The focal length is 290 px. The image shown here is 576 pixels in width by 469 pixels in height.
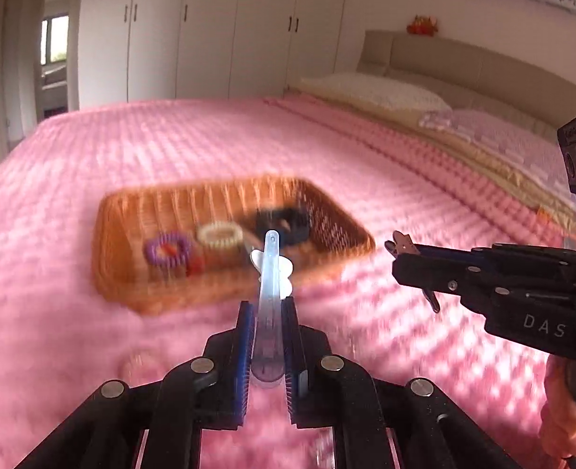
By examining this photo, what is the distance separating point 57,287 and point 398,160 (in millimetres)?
888

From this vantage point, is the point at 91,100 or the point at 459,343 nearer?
the point at 459,343

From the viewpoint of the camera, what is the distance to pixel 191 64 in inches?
68.21

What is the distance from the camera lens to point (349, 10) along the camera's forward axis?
75.73 inches

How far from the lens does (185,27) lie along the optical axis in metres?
1.543

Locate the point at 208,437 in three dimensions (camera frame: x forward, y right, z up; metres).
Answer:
(0.168, -0.055, -0.148)

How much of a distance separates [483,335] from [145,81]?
216.6cm

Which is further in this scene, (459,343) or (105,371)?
(459,343)

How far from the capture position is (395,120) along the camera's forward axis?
104.5 centimetres

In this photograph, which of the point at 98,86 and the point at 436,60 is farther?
the point at 98,86

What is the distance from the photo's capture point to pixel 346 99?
126.3 cm

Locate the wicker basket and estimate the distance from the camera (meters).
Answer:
(127,250), 0.300 meters

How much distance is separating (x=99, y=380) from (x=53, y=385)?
0.046 metres

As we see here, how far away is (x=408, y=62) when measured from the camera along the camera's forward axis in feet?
4.799

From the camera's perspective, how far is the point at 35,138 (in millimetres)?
650

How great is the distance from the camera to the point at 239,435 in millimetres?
175

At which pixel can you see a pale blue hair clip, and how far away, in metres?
[270, 274], 0.138 metres

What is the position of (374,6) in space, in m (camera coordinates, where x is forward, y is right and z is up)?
(1.696, 0.720, 1.789)

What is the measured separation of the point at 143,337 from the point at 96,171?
41.9 centimetres
